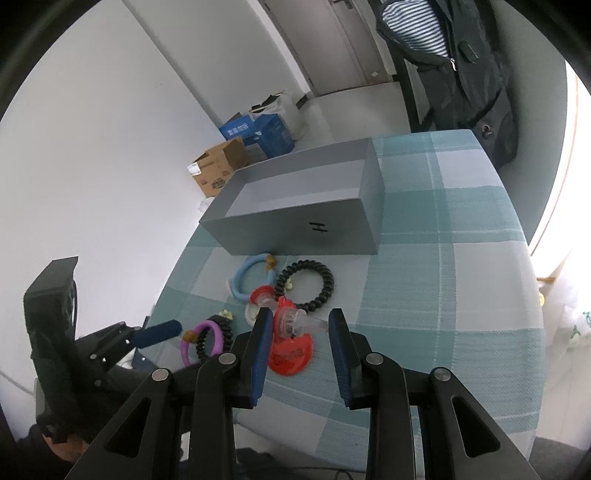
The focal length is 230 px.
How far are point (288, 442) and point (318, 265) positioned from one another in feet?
0.489

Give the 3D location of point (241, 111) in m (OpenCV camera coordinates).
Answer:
(-0.412, -0.982, 1.296)

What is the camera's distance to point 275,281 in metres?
0.216

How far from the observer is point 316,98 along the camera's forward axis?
6.490 ft

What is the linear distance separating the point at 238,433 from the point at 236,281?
15.3 centimetres

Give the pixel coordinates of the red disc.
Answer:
(290, 355)

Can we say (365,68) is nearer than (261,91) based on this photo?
No

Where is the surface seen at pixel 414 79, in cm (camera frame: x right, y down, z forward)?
(50.2, -77.3, 67.8)

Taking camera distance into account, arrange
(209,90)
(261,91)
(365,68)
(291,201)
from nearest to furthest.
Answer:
1. (291,201)
2. (209,90)
3. (261,91)
4. (365,68)

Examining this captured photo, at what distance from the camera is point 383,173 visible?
0.244 m

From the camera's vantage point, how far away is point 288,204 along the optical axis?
28.0 cm

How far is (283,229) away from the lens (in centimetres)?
19.5

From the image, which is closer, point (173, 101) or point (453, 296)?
point (453, 296)

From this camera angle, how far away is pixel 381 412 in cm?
5.0

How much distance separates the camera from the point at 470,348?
109 millimetres

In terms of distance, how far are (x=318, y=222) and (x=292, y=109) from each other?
148.0cm

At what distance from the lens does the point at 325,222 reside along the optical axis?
0.171m

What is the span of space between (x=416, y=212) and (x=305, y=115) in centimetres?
194.7
